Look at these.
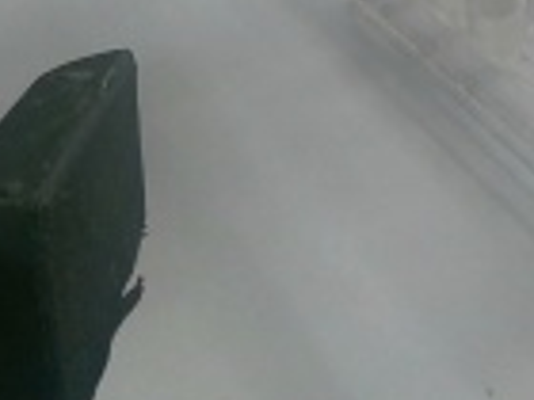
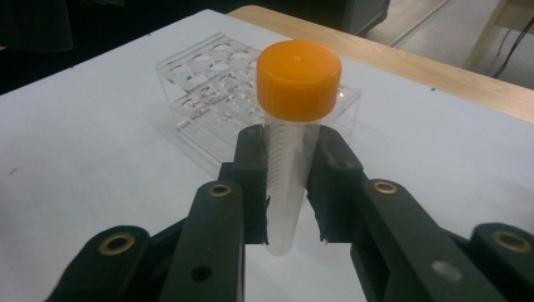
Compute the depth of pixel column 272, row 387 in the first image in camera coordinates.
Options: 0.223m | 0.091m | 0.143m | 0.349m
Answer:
0.223m
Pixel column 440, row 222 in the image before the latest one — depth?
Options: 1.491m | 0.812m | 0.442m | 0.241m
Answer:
0.241m
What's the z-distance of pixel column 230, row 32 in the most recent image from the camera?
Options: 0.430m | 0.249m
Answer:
0.430m
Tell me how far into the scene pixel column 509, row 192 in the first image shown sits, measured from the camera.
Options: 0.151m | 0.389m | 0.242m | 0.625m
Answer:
0.242m
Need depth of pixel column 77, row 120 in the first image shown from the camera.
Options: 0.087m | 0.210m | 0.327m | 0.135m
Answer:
0.087m
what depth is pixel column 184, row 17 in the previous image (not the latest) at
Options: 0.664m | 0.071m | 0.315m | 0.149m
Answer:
0.315m
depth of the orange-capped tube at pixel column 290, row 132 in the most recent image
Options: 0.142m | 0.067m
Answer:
0.067m
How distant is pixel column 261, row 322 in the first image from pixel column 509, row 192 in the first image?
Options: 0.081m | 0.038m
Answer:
0.081m
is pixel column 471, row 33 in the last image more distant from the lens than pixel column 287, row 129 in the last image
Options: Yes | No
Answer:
Yes
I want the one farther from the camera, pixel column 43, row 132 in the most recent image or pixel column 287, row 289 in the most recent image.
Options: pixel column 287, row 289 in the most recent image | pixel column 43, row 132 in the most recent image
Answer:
pixel column 43, row 132 in the most recent image
